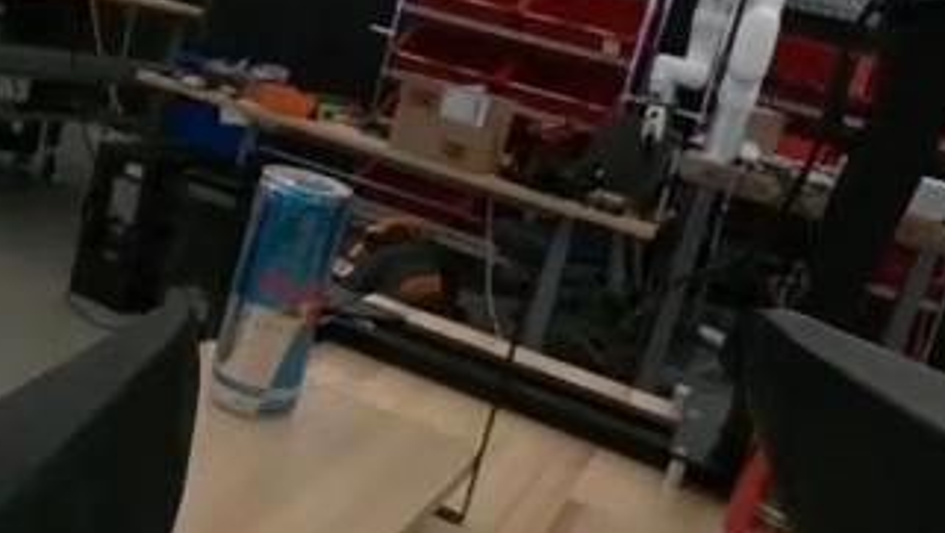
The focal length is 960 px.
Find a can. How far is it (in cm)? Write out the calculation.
Position in the image: (298, 204)
Edge pixels: (245, 410), (310, 171)
Span in pixels = √((310 - 245)² + (410 - 171)²) = 248 px
Real span ≈ 14.0 cm
Distance from the camera = focal length · real span / span in pixels = 960 · 14.0 / 248 = 54.2 cm
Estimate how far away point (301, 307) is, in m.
0.534
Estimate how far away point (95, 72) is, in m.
3.813
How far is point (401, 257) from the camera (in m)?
2.772
